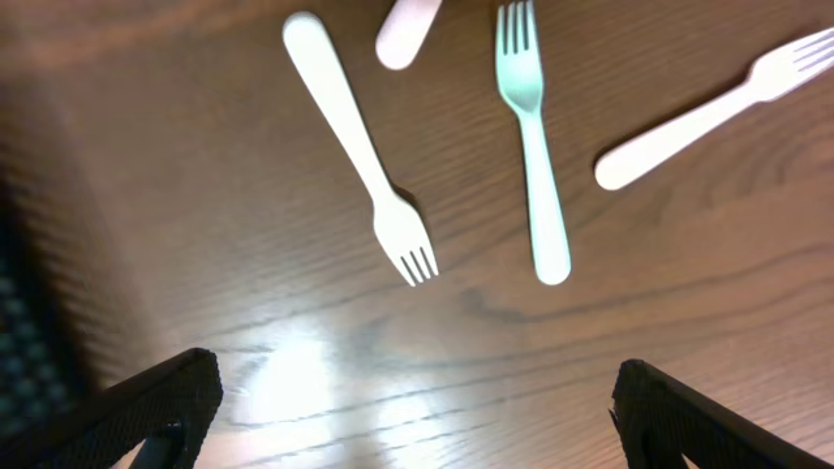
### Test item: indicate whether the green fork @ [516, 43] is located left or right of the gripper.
Right

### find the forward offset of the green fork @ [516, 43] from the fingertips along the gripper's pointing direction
0.18 metres

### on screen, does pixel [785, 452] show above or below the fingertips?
Below

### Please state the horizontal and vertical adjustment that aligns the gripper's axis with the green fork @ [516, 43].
Right by 0.06 metres; up by 0.07 metres

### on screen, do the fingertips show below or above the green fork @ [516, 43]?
Below

